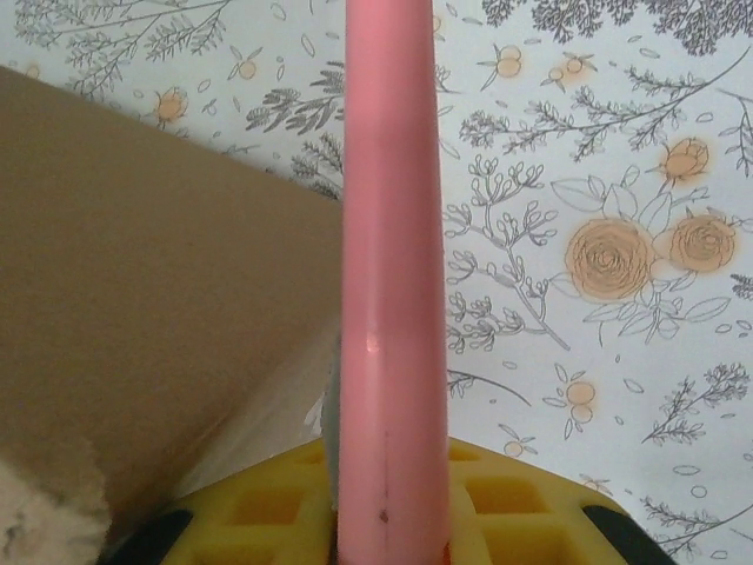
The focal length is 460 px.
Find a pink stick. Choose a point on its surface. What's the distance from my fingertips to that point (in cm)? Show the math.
Where the fingertips would meet: pixel (385, 457), depth ≈ 9.3 cm
Pink stick: pixel (393, 523), depth ≈ 5.2 cm
Forward = object depth − fingertip depth = 5.2 − 9.3 = -4.1 cm
Right of the fingertips ≈ 0.0 cm
Down from the fingertips ≈ -0.8 cm
Distance = √(forward² + right² + down²) = √((-4.1)² + 0.0² + (-0.8)²) = 4.2 cm
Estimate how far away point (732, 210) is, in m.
0.208
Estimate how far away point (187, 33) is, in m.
0.248
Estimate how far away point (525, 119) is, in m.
0.221
